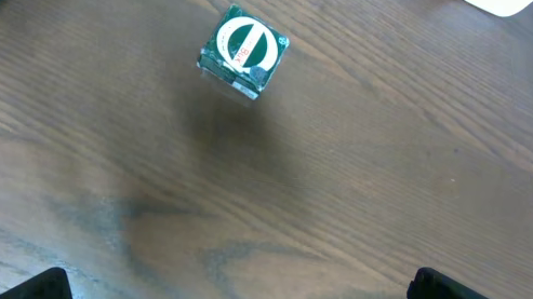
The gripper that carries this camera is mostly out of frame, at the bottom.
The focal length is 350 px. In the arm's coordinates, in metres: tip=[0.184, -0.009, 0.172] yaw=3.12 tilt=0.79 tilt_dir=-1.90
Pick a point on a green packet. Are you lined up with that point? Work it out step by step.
Green packet: at (245, 46)
Where the gripper would land if lowered vertically: (163, 275)
Offset right in the image ≈ 0.055 m
Offset up in the image ≈ 0.192 m
Image right, in the arm's axes = (cos(yaw), sin(yaw)) = (cos(3.12), sin(3.12)) = (-1.000, 0.022)
Image up, in the arm's axes = (-sin(yaw), cos(yaw)) = (-0.022, -1.000)
Move = offset right * image right + offset up * image up = 0.055 * (-1.000, 0.022) + 0.192 * (-0.022, -1.000) = (-0.059, -0.191) m
Goal = tip + move = (0.184, -0.009) + (-0.059, -0.191) = (0.125, -0.200) m
Length of the move = sqrt((-0.059)^2 + (-0.191)^2) = 0.200 m
Lined up (within 0.02 m)? 0.200 >= 0.02, so no
